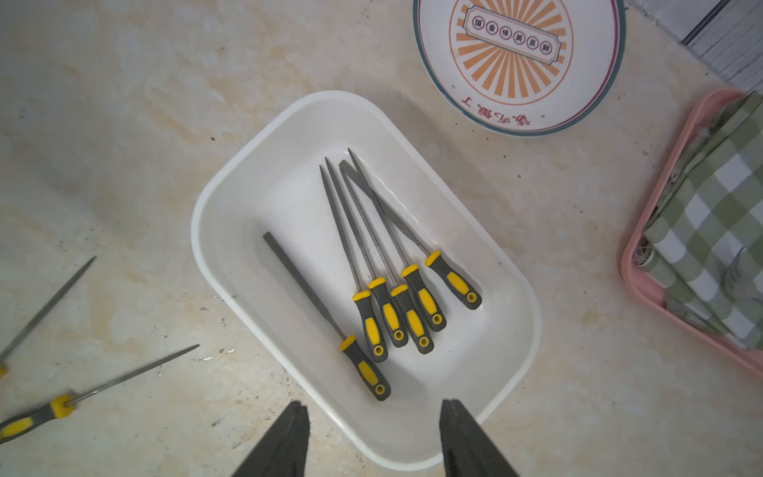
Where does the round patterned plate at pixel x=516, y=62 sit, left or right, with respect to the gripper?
right
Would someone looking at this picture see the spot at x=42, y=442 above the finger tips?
no
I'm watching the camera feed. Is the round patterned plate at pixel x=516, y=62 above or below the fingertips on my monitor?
above
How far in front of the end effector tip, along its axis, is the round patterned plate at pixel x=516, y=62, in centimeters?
24.1
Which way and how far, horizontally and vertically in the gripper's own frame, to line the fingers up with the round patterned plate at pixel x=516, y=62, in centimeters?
13.1 right / 12.2 up
